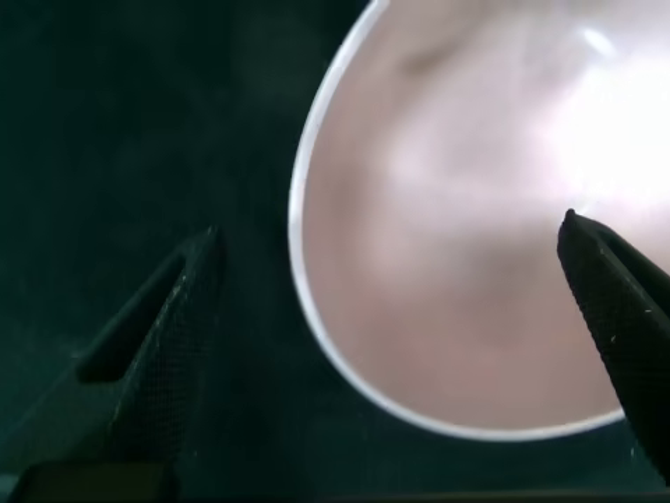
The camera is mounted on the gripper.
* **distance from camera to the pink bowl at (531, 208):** 0.17 m.
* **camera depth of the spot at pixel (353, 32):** 0.09 m.
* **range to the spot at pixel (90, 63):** 0.15 m.
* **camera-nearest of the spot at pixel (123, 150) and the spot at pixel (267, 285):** The spot at pixel (123, 150).
